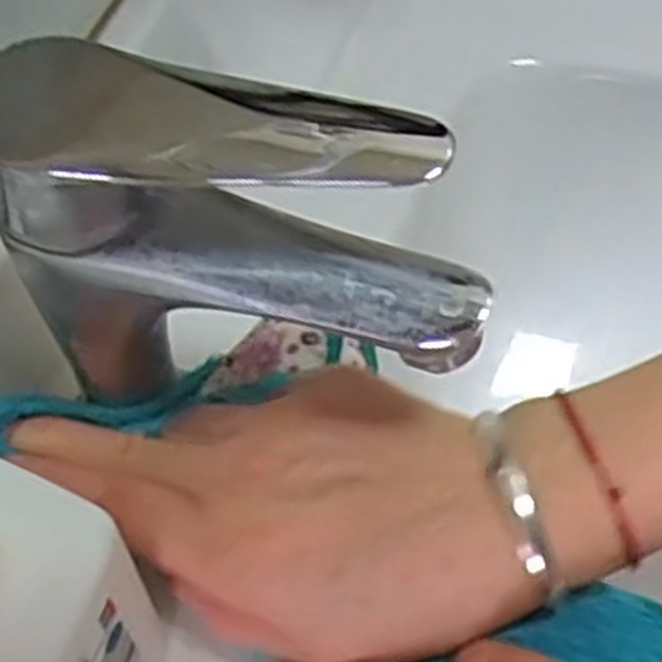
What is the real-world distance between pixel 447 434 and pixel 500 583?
0.155 ft

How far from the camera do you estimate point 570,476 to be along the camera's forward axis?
27.4 centimetres

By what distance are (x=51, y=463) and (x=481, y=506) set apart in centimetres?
13.3

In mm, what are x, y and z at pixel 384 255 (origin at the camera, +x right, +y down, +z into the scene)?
(14, -20, 264)

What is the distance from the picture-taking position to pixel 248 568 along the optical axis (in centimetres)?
28.4

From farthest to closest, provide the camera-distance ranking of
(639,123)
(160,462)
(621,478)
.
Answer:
1. (639,123)
2. (160,462)
3. (621,478)

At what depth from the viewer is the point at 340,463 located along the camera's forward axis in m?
0.289

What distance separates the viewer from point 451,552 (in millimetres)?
273

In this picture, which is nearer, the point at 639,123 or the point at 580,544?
the point at 580,544

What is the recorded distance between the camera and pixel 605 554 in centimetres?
27.1

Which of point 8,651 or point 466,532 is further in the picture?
point 466,532

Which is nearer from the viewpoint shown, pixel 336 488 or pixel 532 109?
pixel 336 488

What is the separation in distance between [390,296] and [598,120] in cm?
27.6

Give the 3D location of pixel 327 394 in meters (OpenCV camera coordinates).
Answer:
(-0.001, 0.019, 0.304)

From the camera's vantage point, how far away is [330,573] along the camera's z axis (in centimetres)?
27.8

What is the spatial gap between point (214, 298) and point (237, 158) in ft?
0.138

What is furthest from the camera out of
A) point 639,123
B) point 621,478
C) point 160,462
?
point 639,123

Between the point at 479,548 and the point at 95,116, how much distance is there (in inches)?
5.84

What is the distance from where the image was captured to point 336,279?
254 millimetres

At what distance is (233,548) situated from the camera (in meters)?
0.284

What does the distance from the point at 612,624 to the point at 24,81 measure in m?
0.212

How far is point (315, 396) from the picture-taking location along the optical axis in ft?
0.996

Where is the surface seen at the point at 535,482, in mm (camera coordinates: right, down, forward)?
(56, 42, 280)
